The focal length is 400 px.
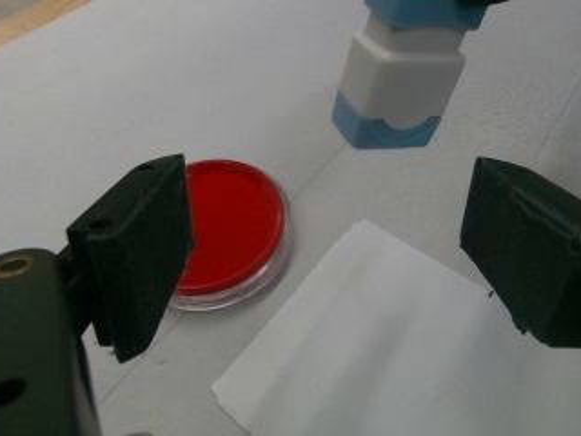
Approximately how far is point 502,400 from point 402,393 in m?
0.037

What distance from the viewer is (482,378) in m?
0.150

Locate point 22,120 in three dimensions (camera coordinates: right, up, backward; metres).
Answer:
(-0.181, 0.066, -0.269)

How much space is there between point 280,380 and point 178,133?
0.534 ft

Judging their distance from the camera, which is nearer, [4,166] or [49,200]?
[49,200]

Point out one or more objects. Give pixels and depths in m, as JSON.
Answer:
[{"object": "round red-filled dish", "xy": [229, 226], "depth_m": 0.188}, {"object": "loose paper sheet", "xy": [398, 355], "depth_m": 0.158}]

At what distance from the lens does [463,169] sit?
213 mm

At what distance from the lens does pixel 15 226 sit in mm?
216

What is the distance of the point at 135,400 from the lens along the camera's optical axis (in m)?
0.157

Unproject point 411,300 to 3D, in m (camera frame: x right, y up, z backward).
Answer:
(0.053, -0.036, -0.171)

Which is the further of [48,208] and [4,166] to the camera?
[4,166]

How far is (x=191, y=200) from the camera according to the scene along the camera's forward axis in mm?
198

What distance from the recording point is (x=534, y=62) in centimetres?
26.3

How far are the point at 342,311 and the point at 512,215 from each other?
0.346ft

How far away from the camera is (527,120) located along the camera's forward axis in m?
0.231

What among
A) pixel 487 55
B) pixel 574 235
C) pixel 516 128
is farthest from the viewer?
pixel 487 55

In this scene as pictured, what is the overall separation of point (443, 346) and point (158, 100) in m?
0.230

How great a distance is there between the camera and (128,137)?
25.0 cm
